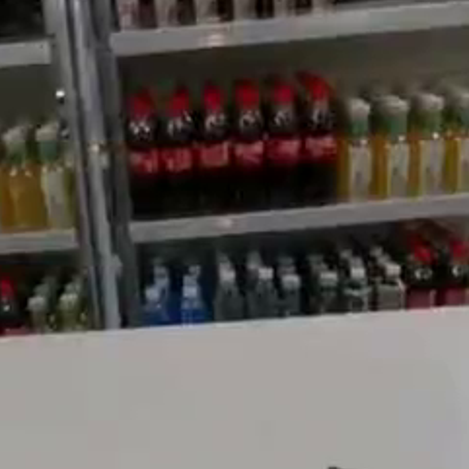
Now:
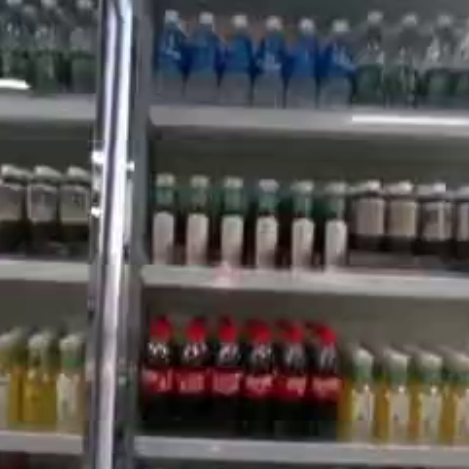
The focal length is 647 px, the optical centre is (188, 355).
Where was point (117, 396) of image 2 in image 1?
[105, 183]
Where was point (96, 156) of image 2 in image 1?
out of view
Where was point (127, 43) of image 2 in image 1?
out of view
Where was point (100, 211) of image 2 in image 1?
out of view
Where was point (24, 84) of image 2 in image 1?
out of view
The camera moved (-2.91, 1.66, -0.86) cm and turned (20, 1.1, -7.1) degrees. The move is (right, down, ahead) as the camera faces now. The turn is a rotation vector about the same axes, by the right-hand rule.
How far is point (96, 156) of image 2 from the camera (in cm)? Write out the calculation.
In image 1: out of view, so can't triangulate
Estimated depth: about 124.8 cm
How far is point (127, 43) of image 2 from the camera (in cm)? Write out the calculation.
In image 1: out of view, so can't triangulate
Estimated depth: about 124.0 cm
